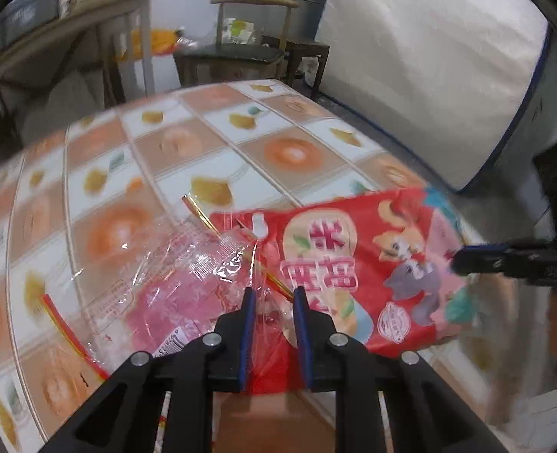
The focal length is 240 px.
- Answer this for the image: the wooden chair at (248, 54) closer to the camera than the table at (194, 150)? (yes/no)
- No.
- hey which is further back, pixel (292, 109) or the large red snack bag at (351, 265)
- Pixel (292, 109).
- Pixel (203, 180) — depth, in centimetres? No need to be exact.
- 21 centimetres.
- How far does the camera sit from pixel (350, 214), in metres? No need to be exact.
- 0.20 metres.
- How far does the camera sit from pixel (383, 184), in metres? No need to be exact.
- 0.25 metres.
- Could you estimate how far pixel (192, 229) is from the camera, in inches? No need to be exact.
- 7 inches.
